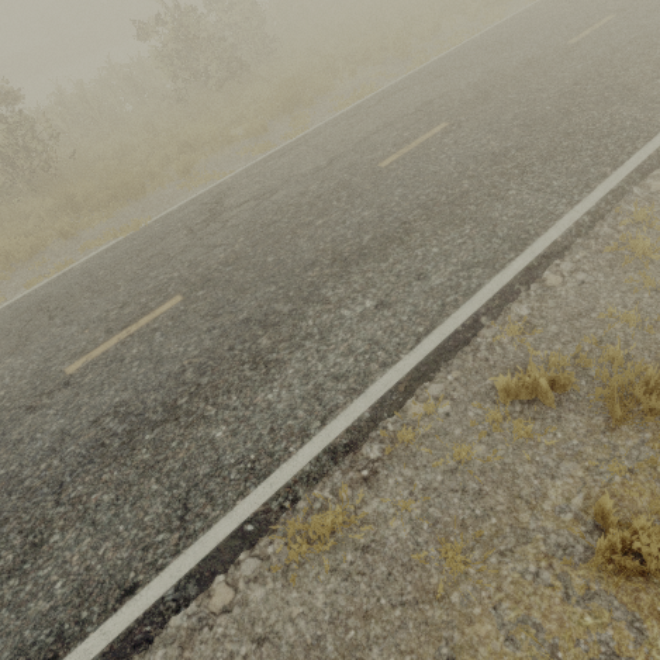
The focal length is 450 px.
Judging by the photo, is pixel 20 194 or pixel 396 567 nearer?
pixel 396 567

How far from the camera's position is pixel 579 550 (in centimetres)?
304

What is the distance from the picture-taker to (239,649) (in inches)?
134

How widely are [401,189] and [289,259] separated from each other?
7.21 feet

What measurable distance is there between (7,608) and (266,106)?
1228 cm

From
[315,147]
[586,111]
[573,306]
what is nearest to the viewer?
[573,306]

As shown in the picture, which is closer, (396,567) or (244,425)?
(396,567)

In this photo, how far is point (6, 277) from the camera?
33.5 feet

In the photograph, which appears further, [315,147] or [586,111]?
[315,147]

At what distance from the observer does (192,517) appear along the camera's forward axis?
4179 mm

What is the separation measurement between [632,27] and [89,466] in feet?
42.1

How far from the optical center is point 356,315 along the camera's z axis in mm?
5416

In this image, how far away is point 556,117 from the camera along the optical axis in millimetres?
7464

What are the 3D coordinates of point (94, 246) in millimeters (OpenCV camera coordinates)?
(-4845, -1712, 10103)

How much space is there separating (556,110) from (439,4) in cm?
1177

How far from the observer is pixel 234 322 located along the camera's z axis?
6019mm

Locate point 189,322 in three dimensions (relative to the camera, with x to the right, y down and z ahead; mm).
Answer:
(-1861, -81, 6339)

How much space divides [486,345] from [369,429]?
157 cm

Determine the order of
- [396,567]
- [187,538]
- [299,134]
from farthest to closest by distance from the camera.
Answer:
[299,134]
[187,538]
[396,567]

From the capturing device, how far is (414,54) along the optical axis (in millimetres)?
13595

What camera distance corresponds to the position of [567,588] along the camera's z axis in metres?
2.91

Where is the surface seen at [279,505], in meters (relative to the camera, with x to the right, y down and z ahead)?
(-0.44, 1.59, 4.06)

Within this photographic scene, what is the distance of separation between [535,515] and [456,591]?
84 centimetres
